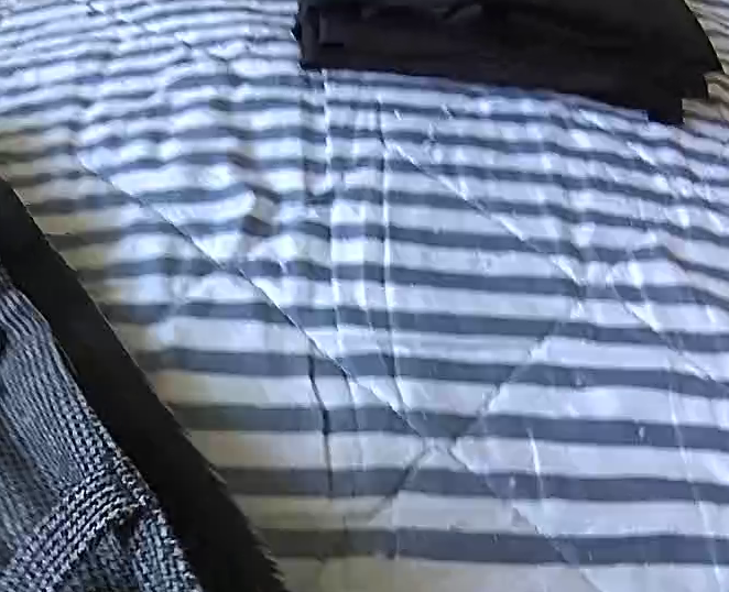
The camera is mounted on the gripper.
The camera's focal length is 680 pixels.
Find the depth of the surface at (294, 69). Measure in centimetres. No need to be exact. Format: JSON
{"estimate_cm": 32}
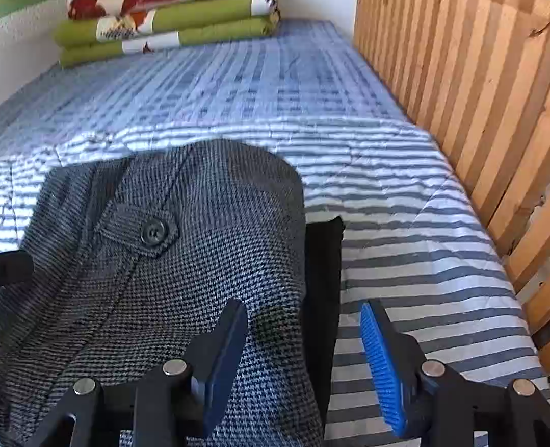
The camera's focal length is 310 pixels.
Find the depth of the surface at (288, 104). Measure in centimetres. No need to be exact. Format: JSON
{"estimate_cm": 49}
